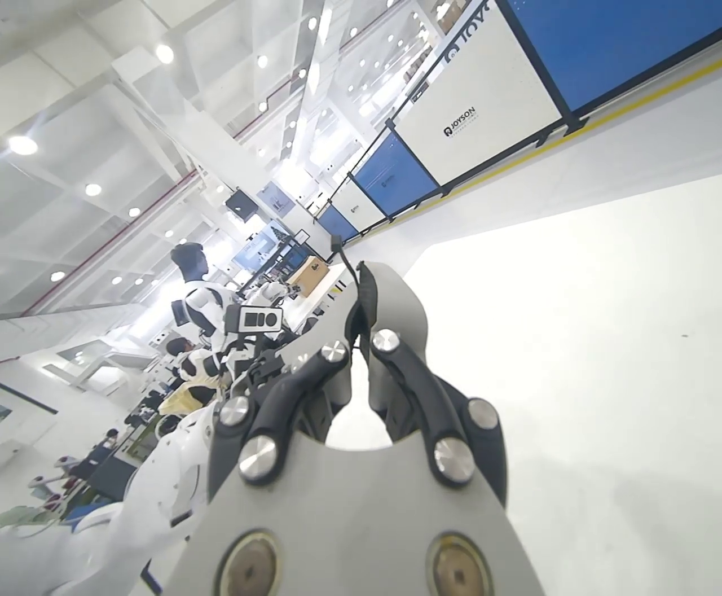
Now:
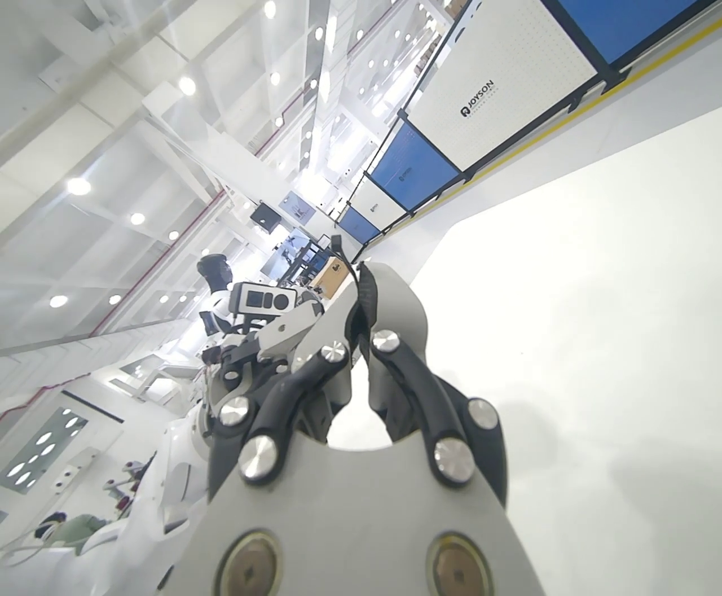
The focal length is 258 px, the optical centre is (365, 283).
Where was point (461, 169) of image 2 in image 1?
[440, 184]
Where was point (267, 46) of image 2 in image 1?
[256, 27]
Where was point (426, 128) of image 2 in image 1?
[411, 140]
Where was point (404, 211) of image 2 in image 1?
[383, 215]
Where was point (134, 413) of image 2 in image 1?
[71, 404]
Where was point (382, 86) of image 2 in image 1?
[371, 86]
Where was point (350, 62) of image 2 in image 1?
[341, 58]
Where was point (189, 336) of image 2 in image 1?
[143, 323]
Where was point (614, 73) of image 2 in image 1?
[575, 119]
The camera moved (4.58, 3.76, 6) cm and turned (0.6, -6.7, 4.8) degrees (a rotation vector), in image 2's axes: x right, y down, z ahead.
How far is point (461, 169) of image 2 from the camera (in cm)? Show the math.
Match in image 1: (440, 184)
Lens distortion: small
Without the rotation = (440, 184) rotated by (-0.6, 6.7, -4.8) degrees = (465, 176)
Parallax in y = 176 - 169 = 7 px, too small to triangulate
Depth ~ 283.5 cm
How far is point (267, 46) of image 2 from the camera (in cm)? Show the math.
Match in image 1: (256, 27)
Lens distortion: small
Without the rotation = (256, 27) rotated by (-0.6, 6.7, -4.8) degrees = (271, 52)
Parallax in y = 52 - 46 = 6 px, too small to triangulate
Depth ~ 391.1 cm
